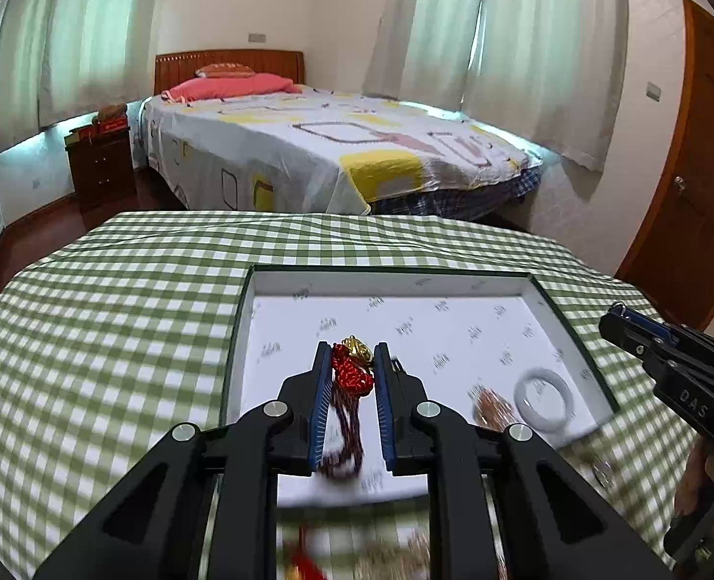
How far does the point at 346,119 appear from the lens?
83.8 centimetres

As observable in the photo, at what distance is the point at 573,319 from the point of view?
330mm

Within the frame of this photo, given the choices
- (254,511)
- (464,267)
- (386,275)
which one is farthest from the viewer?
(464,267)

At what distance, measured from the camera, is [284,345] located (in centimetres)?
25.0

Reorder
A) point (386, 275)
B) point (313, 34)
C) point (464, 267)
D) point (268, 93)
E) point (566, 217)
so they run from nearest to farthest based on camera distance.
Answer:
point (386, 275)
point (464, 267)
point (566, 217)
point (268, 93)
point (313, 34)

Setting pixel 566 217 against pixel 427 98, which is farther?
pixel 427 98

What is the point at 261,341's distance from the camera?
249 mm

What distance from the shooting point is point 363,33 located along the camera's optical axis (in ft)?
5.432

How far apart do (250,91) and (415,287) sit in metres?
1.934

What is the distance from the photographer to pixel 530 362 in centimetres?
26.5

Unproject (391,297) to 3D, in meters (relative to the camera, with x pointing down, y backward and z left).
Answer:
(0.008, -0.315, -0.036)

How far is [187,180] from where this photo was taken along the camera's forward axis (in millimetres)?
971

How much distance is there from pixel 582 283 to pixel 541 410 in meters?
0.309

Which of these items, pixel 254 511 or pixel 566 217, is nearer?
pixel 254 511

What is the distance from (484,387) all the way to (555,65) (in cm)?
166.7

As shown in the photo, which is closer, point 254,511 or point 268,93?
point 254,511

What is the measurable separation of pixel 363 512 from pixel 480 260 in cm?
34.4

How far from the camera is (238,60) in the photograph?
1.740 metres

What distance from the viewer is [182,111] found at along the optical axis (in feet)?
3.209

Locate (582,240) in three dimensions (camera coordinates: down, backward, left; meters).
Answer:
(-0.265, -1.340, -1.289)

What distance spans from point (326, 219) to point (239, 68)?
195.1 cm

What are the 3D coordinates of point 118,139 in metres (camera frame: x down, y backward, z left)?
(-0.906, -1.219, 1.465)

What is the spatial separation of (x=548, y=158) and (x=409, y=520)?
176.3 centimetres
